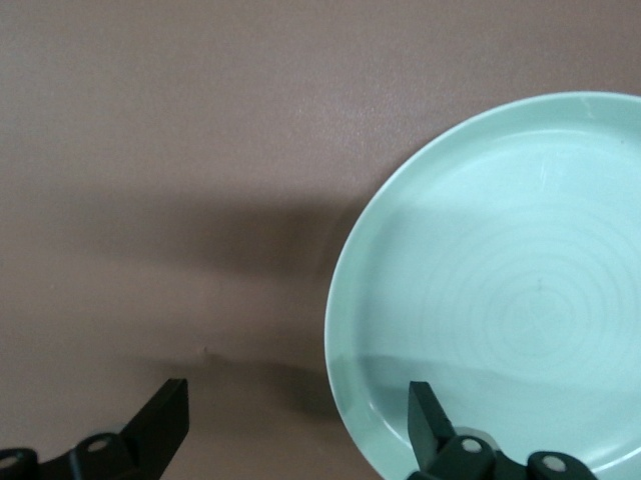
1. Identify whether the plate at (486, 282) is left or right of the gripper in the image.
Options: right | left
right
